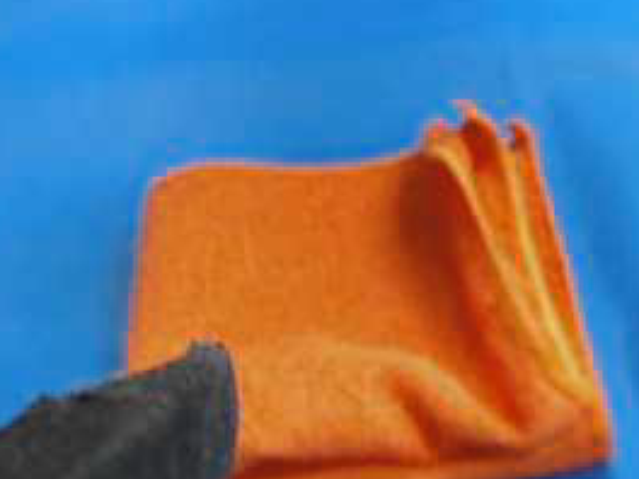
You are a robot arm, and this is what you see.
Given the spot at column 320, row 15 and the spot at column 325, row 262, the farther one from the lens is the spot at column 320, row 15.
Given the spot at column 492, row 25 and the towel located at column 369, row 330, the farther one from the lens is the spot at column 492, row 25.
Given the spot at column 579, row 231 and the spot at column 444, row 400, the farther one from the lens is the spot at column 579, row 231.
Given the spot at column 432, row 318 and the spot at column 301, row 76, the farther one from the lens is the spot at column 301, row 76.
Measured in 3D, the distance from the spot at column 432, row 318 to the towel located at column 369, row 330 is 2.0 cm.
